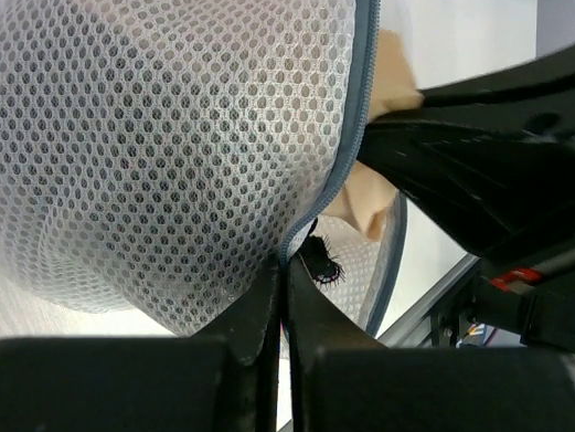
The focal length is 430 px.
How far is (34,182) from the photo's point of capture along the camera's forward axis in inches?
5.27

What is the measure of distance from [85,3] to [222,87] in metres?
0.047

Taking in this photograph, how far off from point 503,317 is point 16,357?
1.813 feet

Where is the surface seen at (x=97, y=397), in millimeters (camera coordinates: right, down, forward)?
(-14, 14, 33)

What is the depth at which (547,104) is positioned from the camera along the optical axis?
0.136 metres

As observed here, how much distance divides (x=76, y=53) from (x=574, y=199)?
0.530ft

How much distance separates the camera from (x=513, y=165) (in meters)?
0.149

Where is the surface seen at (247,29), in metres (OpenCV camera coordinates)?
(-0.011, -0.052, 0.120)

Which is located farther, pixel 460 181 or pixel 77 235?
pixel 460 181

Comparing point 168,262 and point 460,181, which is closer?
point 168,262

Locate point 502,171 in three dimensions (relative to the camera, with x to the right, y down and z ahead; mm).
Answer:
(77, -16, 154)

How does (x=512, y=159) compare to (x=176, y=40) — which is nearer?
(x=176, y=40)

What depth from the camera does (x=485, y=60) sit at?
49.3cm

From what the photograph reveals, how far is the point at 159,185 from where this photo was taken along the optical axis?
0.128m

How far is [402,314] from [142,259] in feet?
1.162

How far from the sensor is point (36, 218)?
5.49 inches

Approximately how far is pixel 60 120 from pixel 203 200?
0.049 meters

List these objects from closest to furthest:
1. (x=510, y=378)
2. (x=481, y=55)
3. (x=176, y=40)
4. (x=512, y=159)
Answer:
1. (x=510, y=378)
2. (x=176, y=40)
3. (x=512, y=159)
4. (x=481, y=55)

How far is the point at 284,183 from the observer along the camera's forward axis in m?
0.129

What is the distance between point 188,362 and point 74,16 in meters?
0.122

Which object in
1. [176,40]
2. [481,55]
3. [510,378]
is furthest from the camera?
[481,55]

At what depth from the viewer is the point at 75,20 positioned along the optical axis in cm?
12.1

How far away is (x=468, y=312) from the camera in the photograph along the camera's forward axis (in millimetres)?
530
